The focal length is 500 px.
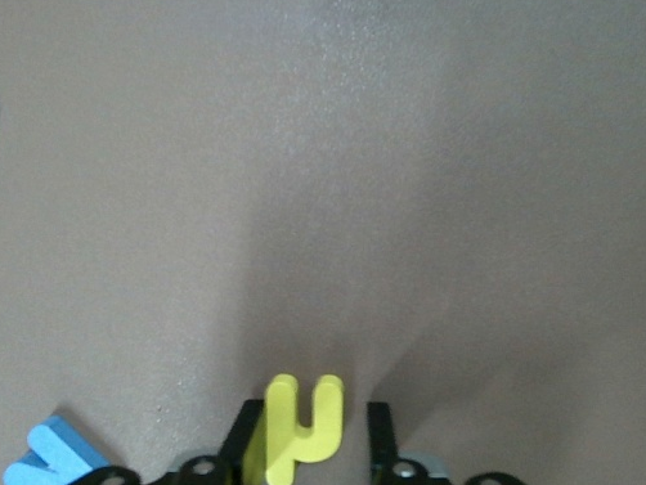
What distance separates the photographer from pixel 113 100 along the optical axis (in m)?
0.158

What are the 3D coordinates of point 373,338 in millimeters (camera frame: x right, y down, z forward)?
(16, 30, 154)

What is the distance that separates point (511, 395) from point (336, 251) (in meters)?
0.070

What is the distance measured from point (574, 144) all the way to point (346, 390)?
4.02 inches

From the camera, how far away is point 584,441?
14.9 centimetres

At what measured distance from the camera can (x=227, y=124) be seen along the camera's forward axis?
155 mm

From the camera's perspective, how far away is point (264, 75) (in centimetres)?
15.4

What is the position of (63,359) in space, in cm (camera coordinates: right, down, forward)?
(-8.3, 3.8, 16.2)

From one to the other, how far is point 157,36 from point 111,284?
78mm

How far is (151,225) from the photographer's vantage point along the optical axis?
6.24 inches

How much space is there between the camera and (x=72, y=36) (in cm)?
15.9

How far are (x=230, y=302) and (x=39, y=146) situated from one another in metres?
0.078

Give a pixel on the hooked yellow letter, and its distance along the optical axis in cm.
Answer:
(303, 429), 15.4 cm

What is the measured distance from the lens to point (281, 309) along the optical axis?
0.156 m

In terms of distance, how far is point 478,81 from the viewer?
149 millimetres
